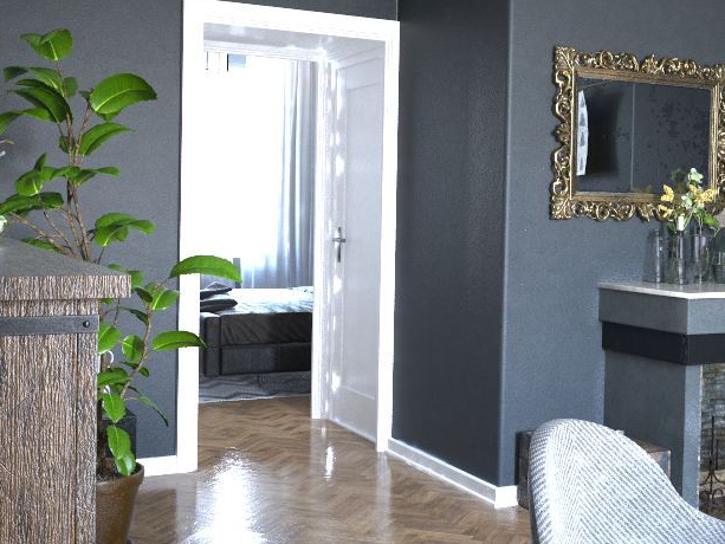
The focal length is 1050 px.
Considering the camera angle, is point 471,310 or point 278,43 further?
point 278,43

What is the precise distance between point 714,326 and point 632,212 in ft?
2.42

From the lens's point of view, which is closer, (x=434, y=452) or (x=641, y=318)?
(x=641, y=318)

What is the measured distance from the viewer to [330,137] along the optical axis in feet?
20.9

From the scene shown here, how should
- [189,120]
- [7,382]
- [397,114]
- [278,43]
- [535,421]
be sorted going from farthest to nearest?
[278,43]
[397,114]
[189,120]
[535,421]
[7,382]

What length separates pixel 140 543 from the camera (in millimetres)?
4091

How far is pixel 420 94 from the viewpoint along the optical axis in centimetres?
526

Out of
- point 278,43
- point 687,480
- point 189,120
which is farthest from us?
point 278,43

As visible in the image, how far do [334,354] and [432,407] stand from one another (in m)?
1.32

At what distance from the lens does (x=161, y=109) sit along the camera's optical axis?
199 inches

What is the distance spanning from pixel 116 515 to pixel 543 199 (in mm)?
2189

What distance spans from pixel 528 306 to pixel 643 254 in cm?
68

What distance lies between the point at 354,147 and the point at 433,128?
105 centimetres

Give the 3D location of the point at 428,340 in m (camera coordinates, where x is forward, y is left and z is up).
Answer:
(5.20, -0.33, -0.34)

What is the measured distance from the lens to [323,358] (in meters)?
6.44

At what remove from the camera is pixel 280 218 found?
33.1ft

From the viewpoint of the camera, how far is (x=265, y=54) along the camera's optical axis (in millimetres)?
6211

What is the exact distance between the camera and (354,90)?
240 inches

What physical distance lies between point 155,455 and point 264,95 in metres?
5.48

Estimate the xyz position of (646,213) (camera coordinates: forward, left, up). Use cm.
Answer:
(479, -132, 27)

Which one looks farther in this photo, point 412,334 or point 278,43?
point 278,43

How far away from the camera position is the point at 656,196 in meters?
4.83

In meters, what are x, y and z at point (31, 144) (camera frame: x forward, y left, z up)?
(4.82, 1.48, 0.57)
